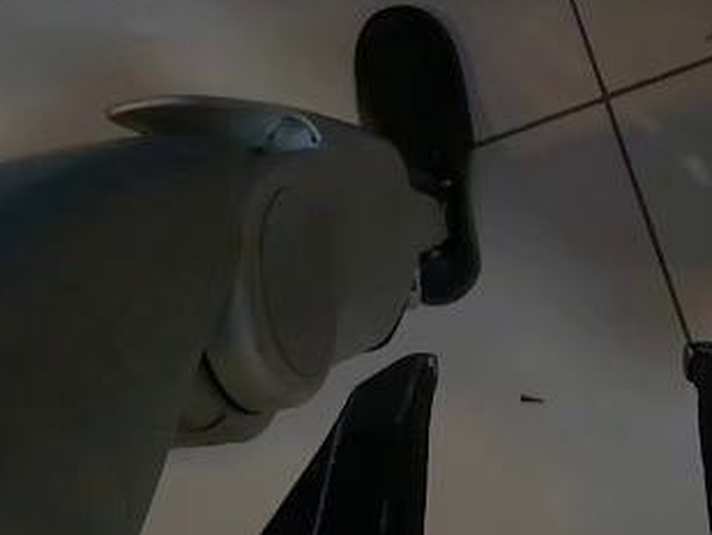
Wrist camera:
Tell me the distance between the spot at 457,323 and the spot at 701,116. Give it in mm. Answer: About 212 millimetres.
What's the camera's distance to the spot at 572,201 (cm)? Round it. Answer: About 61 centimetres.
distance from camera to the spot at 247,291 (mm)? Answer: About 235 millimetres.
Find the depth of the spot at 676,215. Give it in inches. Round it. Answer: About 23 inches.
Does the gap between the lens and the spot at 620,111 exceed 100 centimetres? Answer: No.
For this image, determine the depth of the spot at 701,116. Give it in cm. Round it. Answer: About 58 centimetres.
